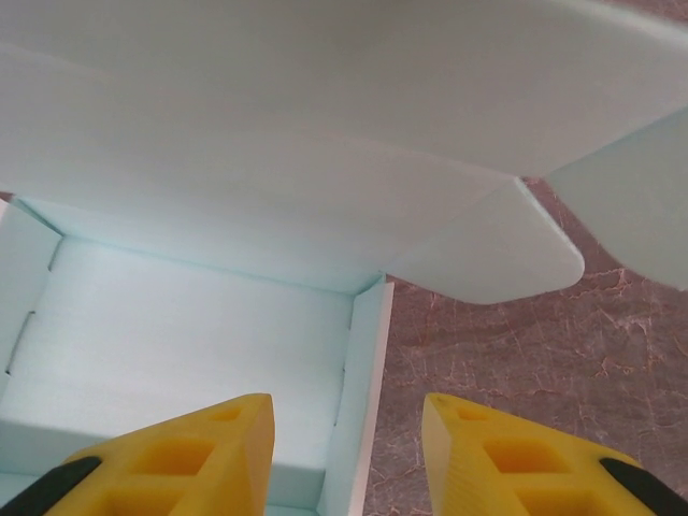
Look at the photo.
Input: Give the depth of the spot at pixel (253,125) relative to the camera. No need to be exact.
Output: 80 mm.
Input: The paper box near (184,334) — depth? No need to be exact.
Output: 192 mm.
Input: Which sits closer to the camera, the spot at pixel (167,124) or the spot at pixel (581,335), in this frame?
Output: The spot at pixel (167,124).
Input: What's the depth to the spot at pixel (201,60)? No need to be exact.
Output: 64 mm.
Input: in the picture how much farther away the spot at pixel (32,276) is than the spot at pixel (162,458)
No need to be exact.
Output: 106 mm.
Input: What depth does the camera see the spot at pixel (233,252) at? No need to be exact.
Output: 173 mm.
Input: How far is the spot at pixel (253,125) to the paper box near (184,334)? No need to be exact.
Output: 140 mm.
